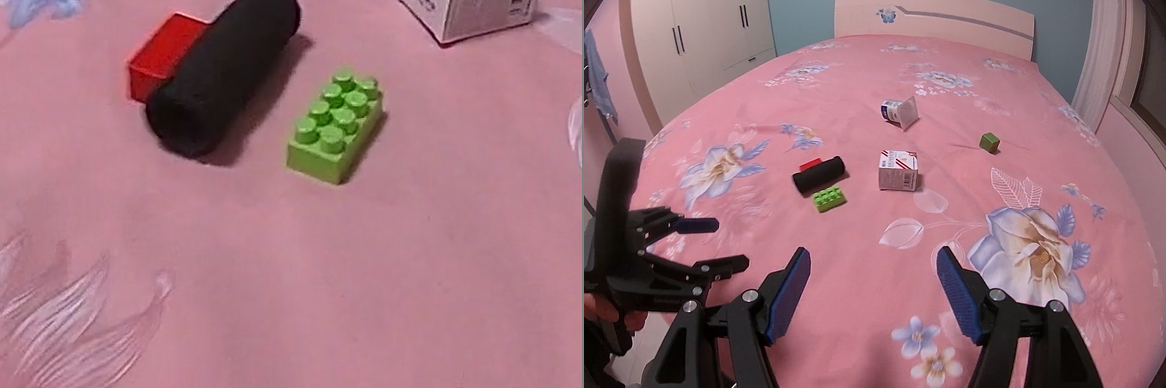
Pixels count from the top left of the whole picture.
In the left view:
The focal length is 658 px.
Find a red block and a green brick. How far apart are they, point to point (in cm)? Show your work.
Red block: at (166, 53), depth ~ 25.1 cm
Green brick: at (335, 126), depth ~ 24.1 cm
Difference in the image plane ~ 7.8 cm
Depth difference = 25.1 - 24.1 = 1.0 cm
Total distance = sqrt(difference in the image plane**2 + depth difference**2) = sqrt(7.8**2 + 1.0**2) = 7.9 cm
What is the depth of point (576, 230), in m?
0.237
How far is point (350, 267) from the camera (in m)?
0.221
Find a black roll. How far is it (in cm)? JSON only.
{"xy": [224, 69], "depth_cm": 24.0}
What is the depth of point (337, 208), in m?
0.235
